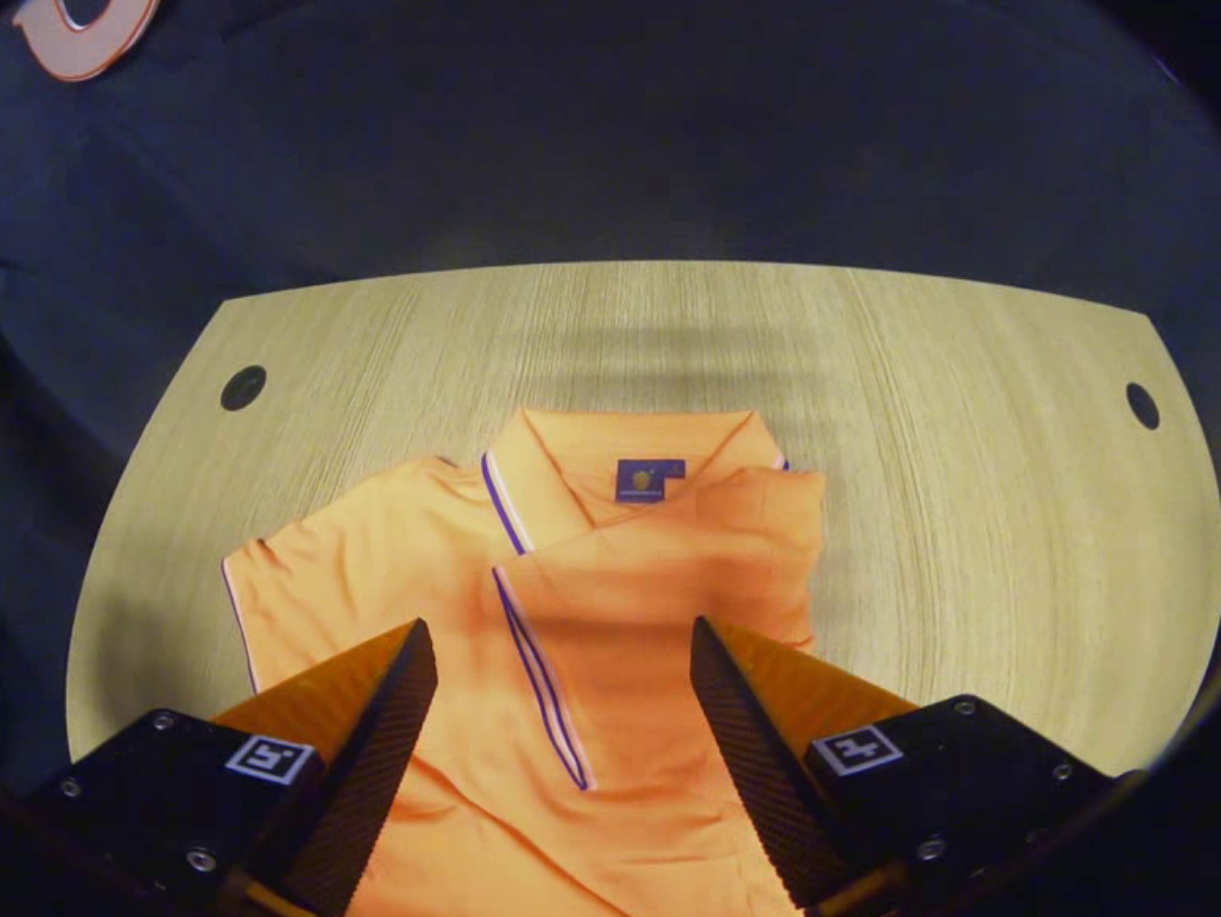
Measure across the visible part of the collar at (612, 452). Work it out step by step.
True size ≈ 16.0 cm
Edges: (490, 492), (735, 412)
Apparent size = sqrt((735 - 490)^2 + (492 - 412)^2) = 258 px
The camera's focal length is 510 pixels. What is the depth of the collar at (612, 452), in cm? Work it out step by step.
Depth = focal length * true size / apparent size = 510 * 16.0 / 258 = 31.6 cm
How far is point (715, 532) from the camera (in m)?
0.252
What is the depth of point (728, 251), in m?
0.383
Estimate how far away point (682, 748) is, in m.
0.191
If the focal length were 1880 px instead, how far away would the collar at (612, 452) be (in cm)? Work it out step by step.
Depth = focal length * true size / apparent size = 1880 * 16.0 / 258 = 116.6 cm
